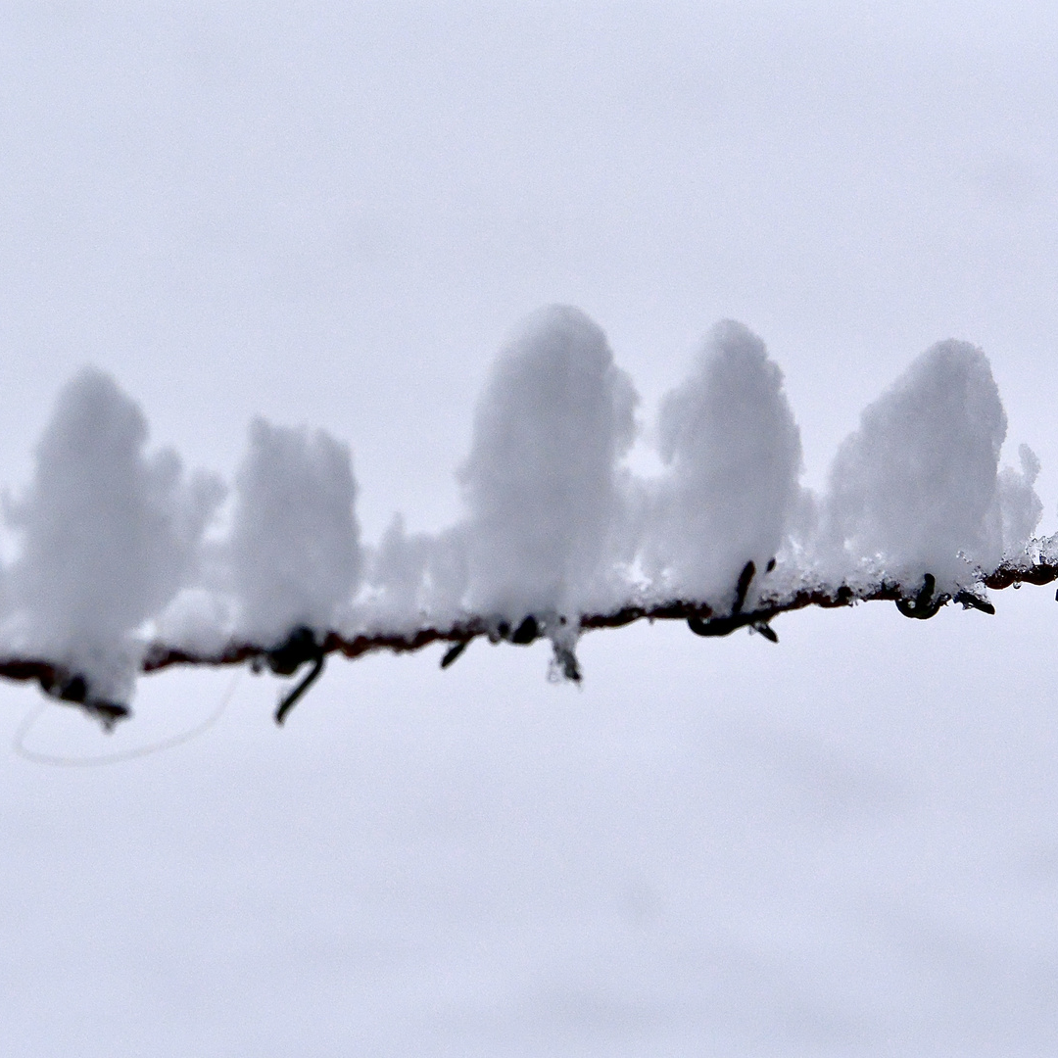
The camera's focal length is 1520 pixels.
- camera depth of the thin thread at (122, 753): 34.7 centimetres
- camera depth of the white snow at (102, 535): 30.2 centimetres
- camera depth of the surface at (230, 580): 31.7 centimetres
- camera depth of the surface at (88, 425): 30.2 centimetres
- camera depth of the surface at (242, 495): 31.5 centimetres
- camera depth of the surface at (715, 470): 35.8 centimetres
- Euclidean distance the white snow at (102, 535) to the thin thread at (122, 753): 6.8 centimetres
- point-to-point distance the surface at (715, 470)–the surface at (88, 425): 13.7 centimetres
